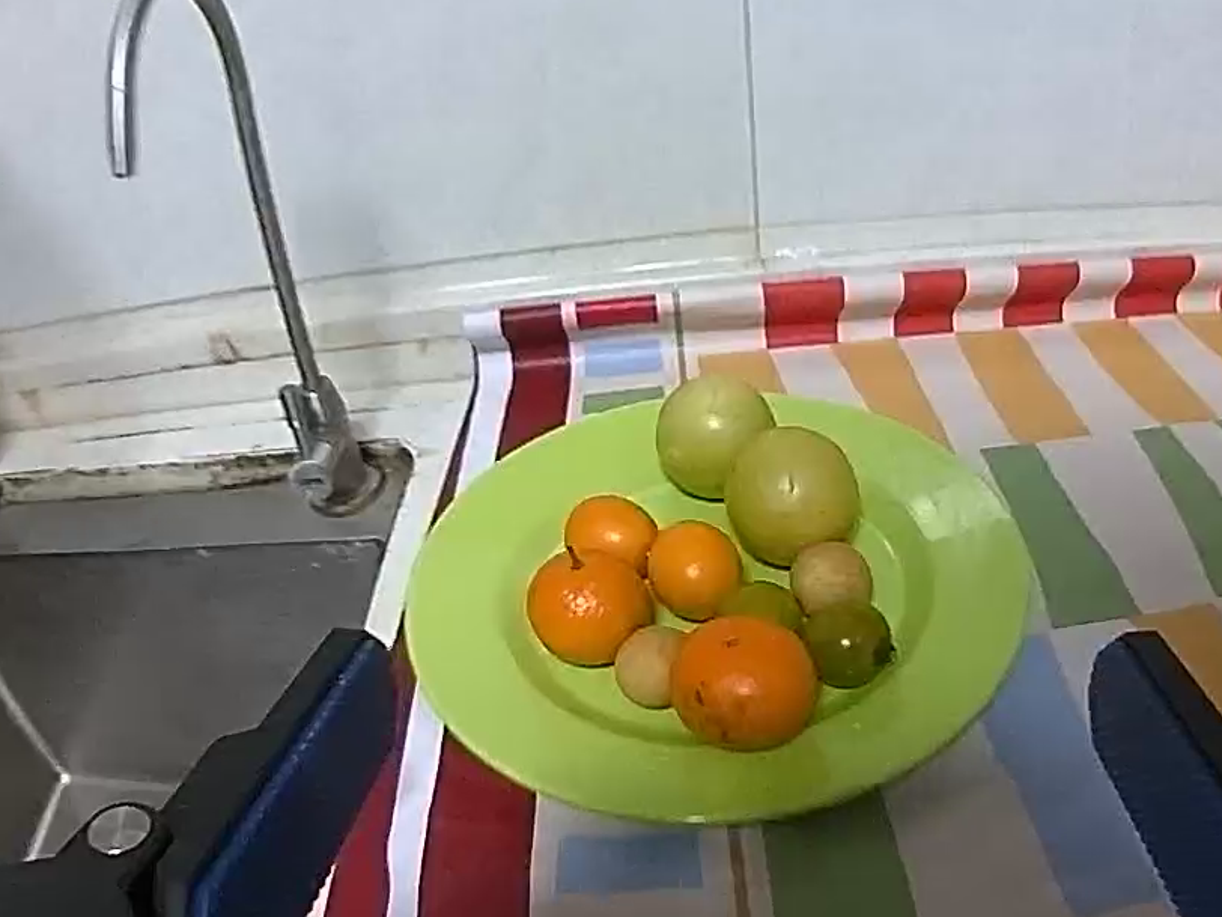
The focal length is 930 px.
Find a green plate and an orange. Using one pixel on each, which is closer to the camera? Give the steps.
Green plate: pixel (950, 568), depth: about 32.1 cm
Orange: pixel (741, 676), depth: about 24.9 cm
Depths: 24.9 < 32.1
Answer: orange
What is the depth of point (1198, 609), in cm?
30.7
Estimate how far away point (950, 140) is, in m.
0.471
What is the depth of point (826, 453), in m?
0.330
